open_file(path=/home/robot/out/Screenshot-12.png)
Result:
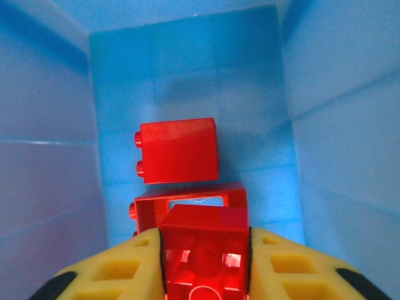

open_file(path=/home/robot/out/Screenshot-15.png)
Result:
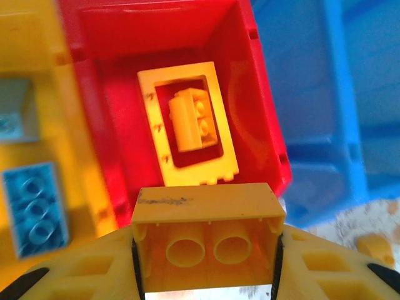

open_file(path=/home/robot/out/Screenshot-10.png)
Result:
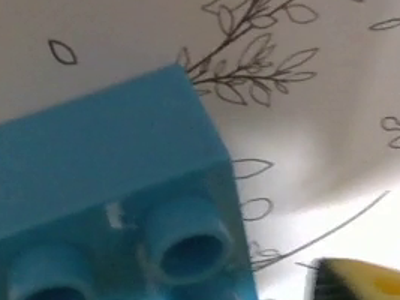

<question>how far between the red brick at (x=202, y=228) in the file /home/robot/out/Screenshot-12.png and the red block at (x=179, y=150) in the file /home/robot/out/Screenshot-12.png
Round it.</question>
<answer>5 centimetres</answer>
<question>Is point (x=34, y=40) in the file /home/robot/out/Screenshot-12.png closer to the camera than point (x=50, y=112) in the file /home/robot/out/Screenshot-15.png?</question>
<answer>Yes</answer>
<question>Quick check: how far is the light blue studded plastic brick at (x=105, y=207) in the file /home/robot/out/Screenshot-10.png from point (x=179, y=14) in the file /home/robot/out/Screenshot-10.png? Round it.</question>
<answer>3 centimetres</answer>
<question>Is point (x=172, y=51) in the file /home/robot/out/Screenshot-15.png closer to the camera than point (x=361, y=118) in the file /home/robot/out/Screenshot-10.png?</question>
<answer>No</answer>
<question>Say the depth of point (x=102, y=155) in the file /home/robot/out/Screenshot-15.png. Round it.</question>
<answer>14 centimetres</answer>
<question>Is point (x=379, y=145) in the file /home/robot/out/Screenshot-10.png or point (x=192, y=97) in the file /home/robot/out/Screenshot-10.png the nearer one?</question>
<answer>Point (x=192, y=97) in the file /home/robot/out/Screenshot-10.png</answer>
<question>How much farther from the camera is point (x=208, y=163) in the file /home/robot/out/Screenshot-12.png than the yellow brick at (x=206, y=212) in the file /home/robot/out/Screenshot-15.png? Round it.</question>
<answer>5 centimetres</answer>
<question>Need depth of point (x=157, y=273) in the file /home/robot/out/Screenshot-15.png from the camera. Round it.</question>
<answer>8 centimetres</answer>
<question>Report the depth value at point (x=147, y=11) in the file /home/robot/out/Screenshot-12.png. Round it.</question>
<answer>15 centimetres</answer>
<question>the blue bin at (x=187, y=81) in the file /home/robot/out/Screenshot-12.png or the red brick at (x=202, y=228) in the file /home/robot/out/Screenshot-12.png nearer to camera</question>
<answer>The red brick</answer>
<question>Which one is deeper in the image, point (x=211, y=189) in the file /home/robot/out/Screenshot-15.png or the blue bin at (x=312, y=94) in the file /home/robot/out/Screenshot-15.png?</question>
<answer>The blue bin at (x=312, y=94) in the file /home/robot/out/Screenshot-15.png</answer>
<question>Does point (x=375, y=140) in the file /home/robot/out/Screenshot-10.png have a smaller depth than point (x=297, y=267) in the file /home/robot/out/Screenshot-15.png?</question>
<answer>No</answer>
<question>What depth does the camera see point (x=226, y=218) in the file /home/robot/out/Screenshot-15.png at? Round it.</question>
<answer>7 centimetres</answer>
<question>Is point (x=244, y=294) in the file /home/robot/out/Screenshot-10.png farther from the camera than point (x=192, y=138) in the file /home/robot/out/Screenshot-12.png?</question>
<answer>No</answer>
